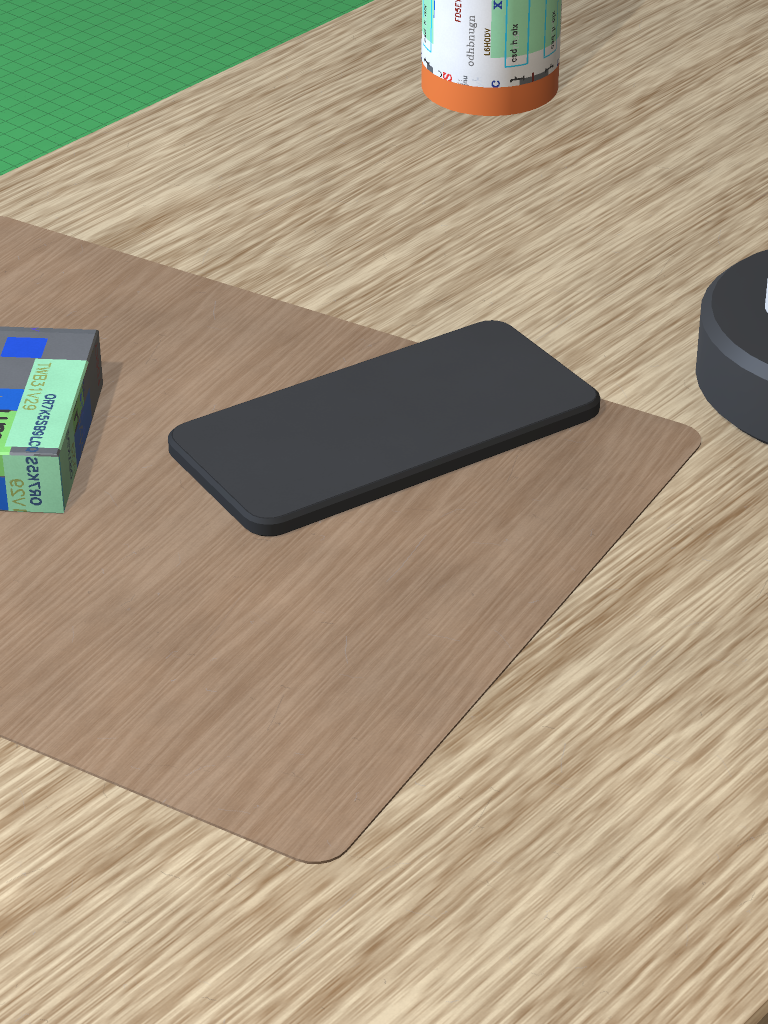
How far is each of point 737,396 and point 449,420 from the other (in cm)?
11.1

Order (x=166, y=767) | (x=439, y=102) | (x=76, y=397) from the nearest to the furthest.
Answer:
(x=166, y=767), (x=76, y=397), (x=439, y=102)

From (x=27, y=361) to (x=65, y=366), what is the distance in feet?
0.051

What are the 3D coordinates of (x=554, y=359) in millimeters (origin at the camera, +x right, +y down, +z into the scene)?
(68, -61, 976)

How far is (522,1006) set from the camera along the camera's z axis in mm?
705

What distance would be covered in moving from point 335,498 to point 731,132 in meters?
0.363

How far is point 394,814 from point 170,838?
2.79 inches

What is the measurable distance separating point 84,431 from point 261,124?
0.282 meters

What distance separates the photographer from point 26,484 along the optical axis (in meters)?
0.897

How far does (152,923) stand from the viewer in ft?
2.405

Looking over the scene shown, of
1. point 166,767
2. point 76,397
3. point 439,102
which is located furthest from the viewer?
point 439,102

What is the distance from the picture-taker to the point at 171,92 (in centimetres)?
284.8

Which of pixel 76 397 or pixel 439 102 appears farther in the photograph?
pixel 439 102

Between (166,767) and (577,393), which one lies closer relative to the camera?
(166,767)

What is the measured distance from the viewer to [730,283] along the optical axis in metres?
0.973

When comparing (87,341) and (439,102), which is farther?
(439,102)

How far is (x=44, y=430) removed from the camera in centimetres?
90.1

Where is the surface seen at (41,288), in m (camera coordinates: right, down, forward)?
(-0.146, -0.095, 1.039)

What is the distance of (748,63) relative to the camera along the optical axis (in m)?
1.221

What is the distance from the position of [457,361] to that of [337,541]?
0.120 meters

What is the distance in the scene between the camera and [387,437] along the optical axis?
930 mm

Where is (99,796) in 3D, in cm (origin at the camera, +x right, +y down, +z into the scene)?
(-9.1, 9.1, 77.9)

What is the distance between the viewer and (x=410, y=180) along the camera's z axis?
1120mm
